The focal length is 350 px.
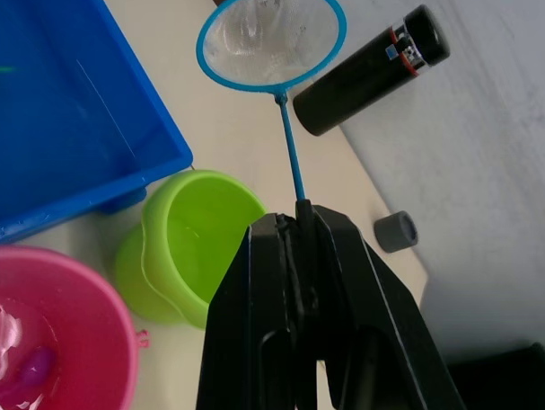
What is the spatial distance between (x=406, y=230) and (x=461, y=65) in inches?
11.34

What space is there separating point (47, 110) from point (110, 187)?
108 millimetres

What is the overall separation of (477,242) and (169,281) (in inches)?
27.85

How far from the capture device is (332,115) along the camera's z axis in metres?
0.546

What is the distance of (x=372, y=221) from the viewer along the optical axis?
0.619 meters

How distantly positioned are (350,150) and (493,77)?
253 millimetres

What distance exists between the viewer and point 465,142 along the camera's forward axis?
0.632 meters

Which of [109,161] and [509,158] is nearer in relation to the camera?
[109,161]

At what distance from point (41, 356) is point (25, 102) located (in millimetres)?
187

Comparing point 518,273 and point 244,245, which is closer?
point 244,245

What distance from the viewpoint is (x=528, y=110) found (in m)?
0.568

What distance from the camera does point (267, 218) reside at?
0.288 ft

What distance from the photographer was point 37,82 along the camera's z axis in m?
0.276

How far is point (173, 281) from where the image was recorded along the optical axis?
0.652 ft

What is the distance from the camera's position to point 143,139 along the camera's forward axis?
0.951 feet

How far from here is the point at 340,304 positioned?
0.062m

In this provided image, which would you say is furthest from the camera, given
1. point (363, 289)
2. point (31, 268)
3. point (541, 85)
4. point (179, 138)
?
point (541, 85)

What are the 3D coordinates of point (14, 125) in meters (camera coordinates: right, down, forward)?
(-0.190, -0.059, 0.255)

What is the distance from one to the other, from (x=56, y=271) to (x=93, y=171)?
12.0 centimetres

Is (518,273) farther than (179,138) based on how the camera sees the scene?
Yes

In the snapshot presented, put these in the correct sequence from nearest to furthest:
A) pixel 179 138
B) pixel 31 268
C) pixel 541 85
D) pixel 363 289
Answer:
1. pixel 363 289
2. pixel 31 268
3. pixel 179 138
4. pixel 541 85

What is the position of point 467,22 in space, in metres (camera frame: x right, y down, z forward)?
(0.304, -0.285, 0.544)

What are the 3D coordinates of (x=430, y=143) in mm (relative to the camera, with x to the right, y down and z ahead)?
(295, -115, 656)
